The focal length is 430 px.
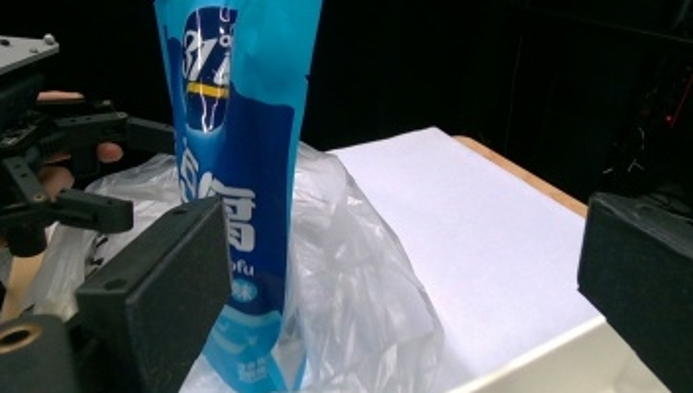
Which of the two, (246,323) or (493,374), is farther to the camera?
(246,323)

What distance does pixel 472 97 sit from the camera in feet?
4.684

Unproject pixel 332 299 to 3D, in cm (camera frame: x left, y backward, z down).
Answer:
(1.1, -35.1, 8.4)

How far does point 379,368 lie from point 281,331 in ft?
0.207

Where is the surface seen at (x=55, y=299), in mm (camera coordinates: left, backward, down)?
(160, -243, 57)

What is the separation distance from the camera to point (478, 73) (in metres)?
1.389

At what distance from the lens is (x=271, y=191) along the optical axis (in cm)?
18.8

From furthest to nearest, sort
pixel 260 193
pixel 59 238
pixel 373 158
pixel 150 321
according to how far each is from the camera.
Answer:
pixel 373 158 → pixel 59 238 → pixel 260 193 → pixel 150 321

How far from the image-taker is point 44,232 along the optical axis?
0.335 m

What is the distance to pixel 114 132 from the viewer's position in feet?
1.081

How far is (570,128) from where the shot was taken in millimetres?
1567

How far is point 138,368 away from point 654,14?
175.5 cm

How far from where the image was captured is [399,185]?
20.09 inches

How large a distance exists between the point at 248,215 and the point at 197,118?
0.186 feet

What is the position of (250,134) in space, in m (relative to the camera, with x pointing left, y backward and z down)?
(0.040, -0.179, -0.026)

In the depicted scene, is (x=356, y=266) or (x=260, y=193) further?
(x=356, y=266)

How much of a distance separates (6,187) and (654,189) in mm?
2161

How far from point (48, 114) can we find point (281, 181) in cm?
23.1

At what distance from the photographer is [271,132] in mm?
172

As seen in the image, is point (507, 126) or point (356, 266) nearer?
point (356, 266)

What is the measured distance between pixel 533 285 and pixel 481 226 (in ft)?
0.291

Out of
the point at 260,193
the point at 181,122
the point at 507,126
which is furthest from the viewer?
the point at 507,126

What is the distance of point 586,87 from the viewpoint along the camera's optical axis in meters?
1.468
